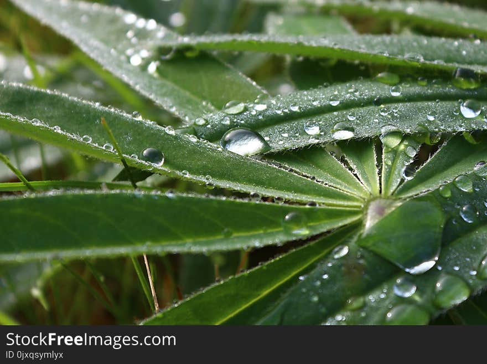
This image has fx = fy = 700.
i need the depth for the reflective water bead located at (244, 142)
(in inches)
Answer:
3.3 inches
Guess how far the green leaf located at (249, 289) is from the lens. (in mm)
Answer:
75 millimetres
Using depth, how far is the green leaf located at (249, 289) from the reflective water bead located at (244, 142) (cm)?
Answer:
1.8 centimetres
